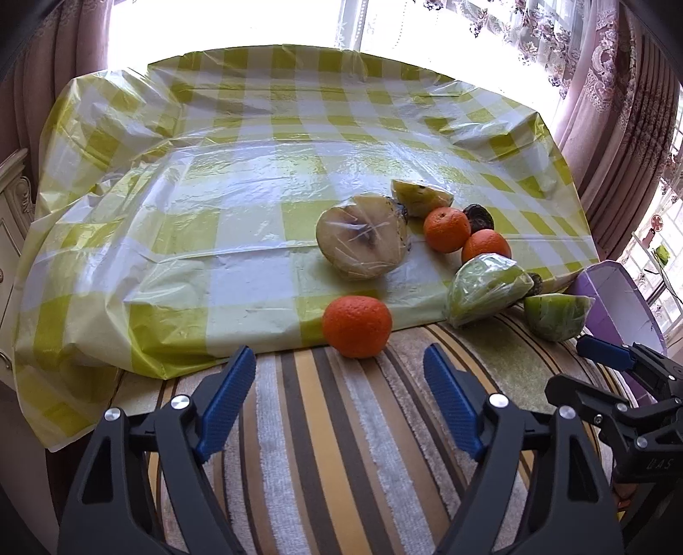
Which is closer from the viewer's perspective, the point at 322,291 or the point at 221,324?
the point at 221,324

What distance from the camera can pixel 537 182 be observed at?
403 millimetres

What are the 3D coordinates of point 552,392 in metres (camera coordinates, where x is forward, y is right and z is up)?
(0.096, 0.113, -0.059)

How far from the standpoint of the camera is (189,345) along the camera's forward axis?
5.25 inches

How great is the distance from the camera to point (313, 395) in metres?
0.120

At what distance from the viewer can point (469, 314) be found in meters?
0.149

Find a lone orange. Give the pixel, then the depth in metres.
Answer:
(356, 326), 0.129 metres

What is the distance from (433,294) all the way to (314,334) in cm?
9.3

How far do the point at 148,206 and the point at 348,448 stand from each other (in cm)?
25.0

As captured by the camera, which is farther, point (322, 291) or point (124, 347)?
point (322, 291)

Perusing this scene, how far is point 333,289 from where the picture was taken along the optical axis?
0.579 feet

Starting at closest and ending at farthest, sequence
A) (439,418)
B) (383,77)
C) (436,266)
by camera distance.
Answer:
(439,418) → (436,266) → (383,77)

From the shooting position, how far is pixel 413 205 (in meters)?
0.225

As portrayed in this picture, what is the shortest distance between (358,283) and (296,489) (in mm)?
136

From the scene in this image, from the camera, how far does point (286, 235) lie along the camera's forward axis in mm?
205

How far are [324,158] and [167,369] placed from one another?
0.295 m

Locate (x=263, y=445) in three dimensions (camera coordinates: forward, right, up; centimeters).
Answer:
(9.4, -3.3, -7.1)

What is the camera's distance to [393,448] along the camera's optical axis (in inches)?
3.64

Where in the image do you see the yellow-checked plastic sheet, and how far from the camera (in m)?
(213, 213), 0.214 m
